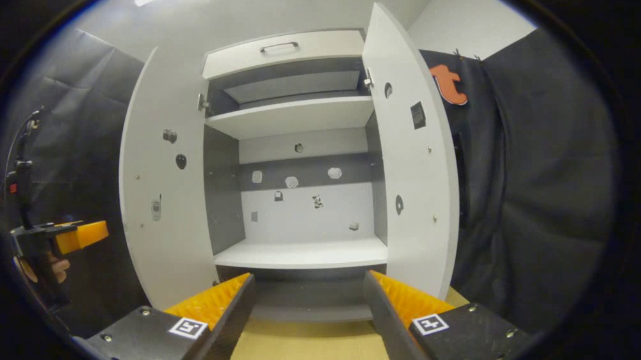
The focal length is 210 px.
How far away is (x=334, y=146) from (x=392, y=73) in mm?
391

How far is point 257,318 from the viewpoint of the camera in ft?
1.400

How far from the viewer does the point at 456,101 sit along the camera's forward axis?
0.631 m

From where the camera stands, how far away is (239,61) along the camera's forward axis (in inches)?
18.03

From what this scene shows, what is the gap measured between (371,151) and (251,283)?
580mm

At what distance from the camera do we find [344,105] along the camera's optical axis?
0.490m

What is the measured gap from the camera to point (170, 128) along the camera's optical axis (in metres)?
0.325

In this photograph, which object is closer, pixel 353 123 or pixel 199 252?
pixel 199 252

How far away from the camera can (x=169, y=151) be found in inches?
12.93

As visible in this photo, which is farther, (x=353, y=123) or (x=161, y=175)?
(x=353, y=123)

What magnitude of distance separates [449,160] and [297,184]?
517 millimetres

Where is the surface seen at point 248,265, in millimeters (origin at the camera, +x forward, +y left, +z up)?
(454, 180, -244)

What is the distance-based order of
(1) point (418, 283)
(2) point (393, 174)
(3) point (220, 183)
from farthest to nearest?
(3) point (220, 183), (2) point (393, 174), (1) point (418, 283)

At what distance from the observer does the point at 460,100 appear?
0.626 metres

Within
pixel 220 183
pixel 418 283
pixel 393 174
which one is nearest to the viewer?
pixel 418 283

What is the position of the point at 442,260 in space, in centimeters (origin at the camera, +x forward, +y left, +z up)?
(19.4, -14.6, -10.5)

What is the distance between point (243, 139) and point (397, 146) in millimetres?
520

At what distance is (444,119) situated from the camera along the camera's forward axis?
0.191 meters

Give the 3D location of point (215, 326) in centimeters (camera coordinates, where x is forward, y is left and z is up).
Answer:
(6.4, 5.0, -8.0)

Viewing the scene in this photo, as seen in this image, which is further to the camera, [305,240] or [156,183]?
[305,240]

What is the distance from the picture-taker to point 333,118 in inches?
22.51

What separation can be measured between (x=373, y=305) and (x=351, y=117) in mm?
557
